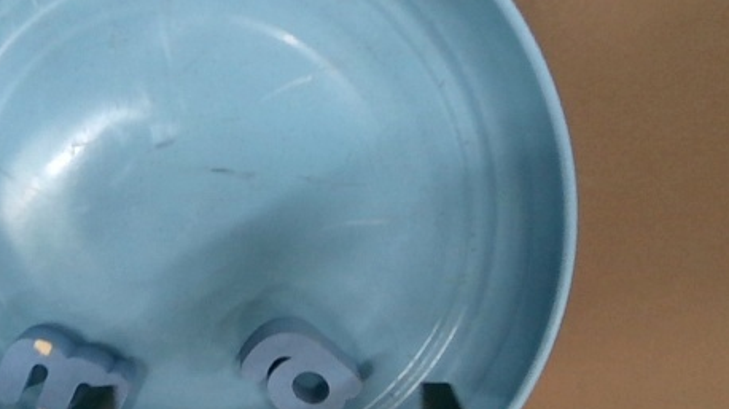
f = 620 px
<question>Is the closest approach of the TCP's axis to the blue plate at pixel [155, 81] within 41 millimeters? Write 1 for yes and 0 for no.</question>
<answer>0</answer>
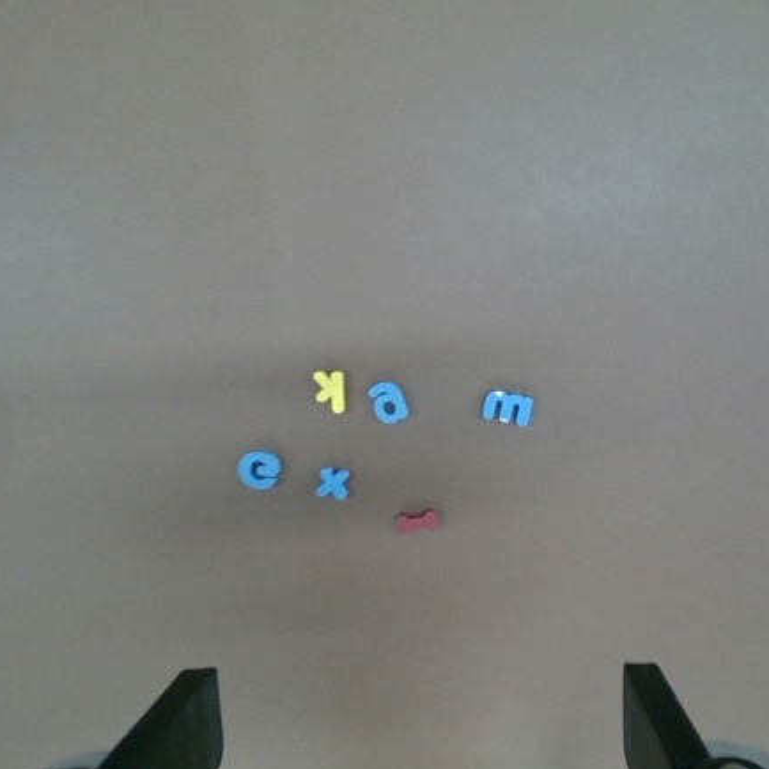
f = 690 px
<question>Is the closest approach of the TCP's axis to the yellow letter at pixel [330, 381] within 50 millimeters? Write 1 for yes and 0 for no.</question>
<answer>0</answer>
